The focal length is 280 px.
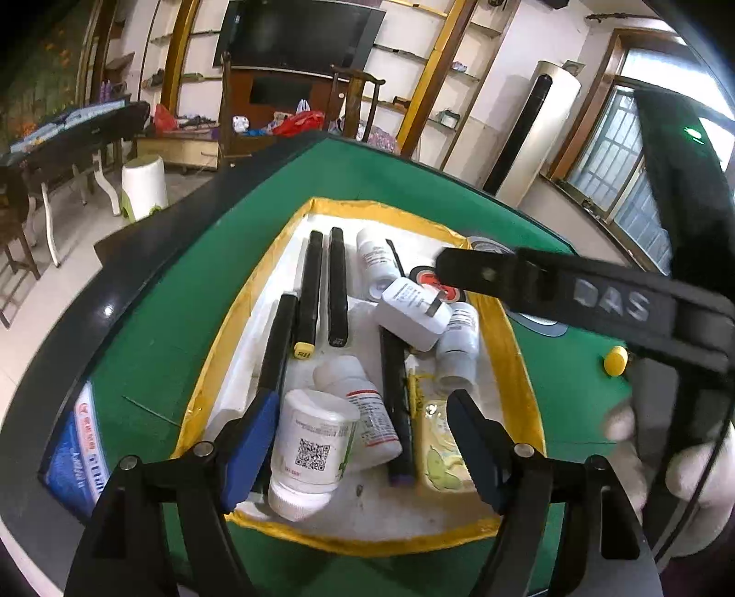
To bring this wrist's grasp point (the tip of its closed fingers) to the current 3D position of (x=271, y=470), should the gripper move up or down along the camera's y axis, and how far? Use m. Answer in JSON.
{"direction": "down", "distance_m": 0.035}

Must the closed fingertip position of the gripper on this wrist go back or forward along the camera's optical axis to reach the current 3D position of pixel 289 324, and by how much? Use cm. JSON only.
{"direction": "forward", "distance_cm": 4.6}

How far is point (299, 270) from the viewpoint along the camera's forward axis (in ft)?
0.74

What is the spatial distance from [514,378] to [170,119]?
2732mm

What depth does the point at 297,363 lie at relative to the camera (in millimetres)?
173

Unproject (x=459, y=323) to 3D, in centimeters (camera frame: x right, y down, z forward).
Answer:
(7.2, 0.5, 20.2)

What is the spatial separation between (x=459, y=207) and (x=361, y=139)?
1.29 m

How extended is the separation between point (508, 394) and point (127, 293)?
29.0 cm

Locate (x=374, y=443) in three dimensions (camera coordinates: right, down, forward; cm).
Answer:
(0.5, 5.8, 12.0)

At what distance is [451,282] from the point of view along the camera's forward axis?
12.2 cm

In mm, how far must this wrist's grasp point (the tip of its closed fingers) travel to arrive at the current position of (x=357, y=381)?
15

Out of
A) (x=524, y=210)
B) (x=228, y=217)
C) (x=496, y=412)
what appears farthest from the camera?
(x=524, y=210)

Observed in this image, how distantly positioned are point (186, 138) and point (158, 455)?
2322 millimetres

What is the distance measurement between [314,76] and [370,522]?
2.40 metres

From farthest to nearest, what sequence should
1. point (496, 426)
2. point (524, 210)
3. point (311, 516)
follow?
point (524, 210)
point (311, 516)
point (496, 426)

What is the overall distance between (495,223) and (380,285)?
0.44 m

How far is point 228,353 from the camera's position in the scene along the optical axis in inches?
5.63

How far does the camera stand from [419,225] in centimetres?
29.5

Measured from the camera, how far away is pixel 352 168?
477mm

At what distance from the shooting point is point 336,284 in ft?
0.73

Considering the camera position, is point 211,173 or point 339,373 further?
point 211,173

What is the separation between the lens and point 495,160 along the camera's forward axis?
1667 millimetres

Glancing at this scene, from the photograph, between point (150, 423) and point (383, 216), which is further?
point (383, 216)

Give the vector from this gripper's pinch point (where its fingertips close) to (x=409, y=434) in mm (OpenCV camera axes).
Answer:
(27, 32, 18)

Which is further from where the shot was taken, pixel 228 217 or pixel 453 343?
pixel 228 217

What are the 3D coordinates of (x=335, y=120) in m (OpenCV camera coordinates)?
(-0.188, -1.355, 1.595)

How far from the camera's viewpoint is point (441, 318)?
0.19 metres
